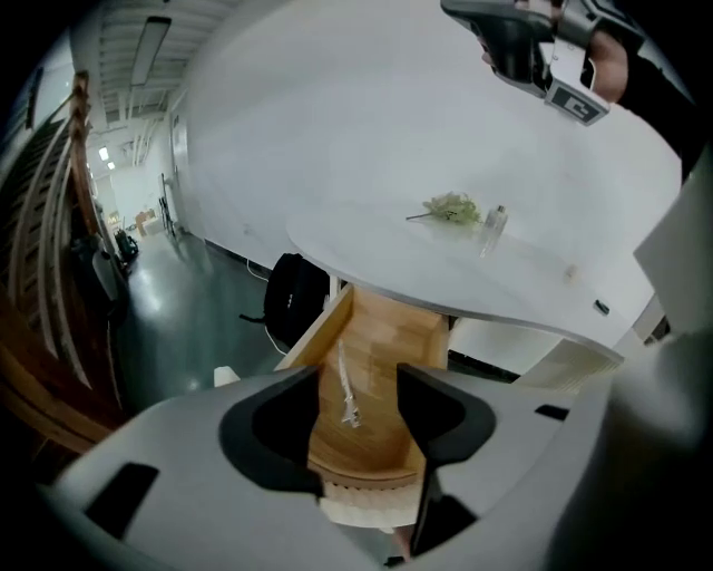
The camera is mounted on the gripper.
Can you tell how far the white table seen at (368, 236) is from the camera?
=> 26.5cm
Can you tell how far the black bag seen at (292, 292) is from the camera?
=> 76.1cm
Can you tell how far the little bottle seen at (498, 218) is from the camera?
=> 42.7cm
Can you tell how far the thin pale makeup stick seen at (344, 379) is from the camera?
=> 29.6cm
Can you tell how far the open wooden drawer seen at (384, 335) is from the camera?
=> 38.5cm
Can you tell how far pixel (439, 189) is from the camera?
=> 54.1cm
